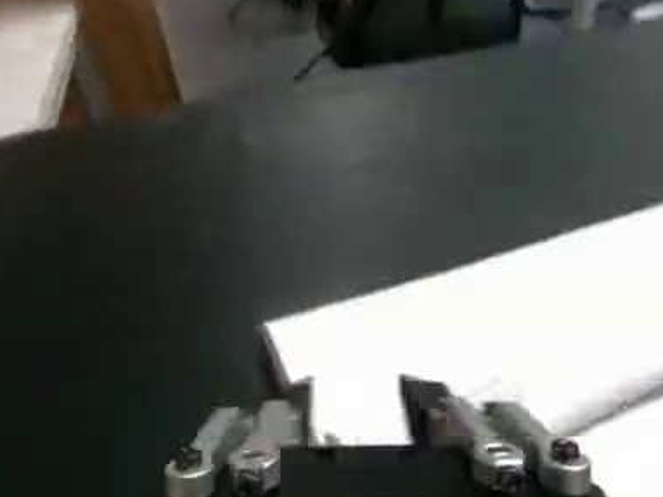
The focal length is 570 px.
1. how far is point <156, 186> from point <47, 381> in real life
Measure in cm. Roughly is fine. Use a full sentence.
The straight-line distance between point <47, 381> and point <156, 186> is 19 centimetres.
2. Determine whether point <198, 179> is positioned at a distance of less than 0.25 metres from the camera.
No
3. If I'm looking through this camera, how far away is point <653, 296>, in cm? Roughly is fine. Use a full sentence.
The distance from the camera to point <653, 296> is 31 centimetres.
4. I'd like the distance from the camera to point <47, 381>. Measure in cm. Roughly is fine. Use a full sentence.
In this image, the depth of point <47, 381> is roughly 33 centimetres.
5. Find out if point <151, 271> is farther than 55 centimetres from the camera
No
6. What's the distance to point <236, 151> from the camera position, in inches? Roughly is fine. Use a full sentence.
Along the camera's viewing axis, point <236, 151> is 20 inches out.
